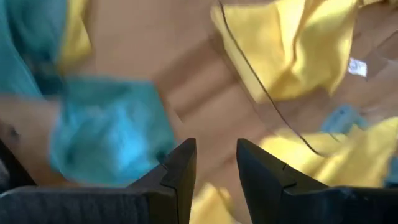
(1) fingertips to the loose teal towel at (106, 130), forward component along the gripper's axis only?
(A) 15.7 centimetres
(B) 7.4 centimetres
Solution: (A) 15.7 centimetres
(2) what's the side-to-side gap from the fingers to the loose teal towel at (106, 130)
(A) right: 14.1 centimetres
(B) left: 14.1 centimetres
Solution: (B) left: 14.1 centimetres
